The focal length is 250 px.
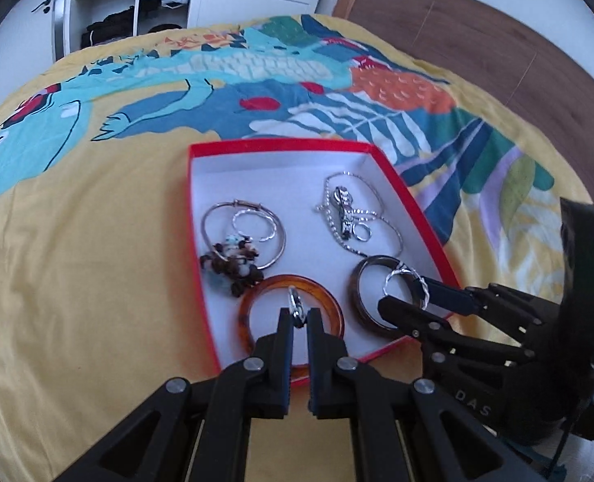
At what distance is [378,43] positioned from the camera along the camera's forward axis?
597mm

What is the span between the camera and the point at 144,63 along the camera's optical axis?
0.397 metres

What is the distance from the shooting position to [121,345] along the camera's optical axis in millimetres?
131

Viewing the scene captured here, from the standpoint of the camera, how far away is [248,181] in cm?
23.3

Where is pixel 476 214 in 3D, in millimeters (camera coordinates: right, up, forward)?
(259, 40, 294)

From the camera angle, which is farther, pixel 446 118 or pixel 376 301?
pixel 446 118

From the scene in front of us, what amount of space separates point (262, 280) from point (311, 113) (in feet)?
0.842

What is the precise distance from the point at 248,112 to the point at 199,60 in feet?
0.950

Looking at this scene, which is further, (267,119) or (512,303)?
(267,119)

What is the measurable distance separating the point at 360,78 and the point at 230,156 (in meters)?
0.454

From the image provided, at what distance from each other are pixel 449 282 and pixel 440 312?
2.9cm

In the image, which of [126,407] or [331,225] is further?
[331,225]

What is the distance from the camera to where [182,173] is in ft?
0.725

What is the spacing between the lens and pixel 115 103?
28.0cm

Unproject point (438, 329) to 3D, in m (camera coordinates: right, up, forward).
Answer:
(0.079, -0.049, 0.117)

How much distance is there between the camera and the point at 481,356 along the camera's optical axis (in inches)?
3.60

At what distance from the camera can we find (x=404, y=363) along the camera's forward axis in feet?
0.554

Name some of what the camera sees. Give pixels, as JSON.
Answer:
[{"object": "small thin hoop", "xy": [296, 303]}, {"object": "amber bangle", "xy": [324, 301]}]
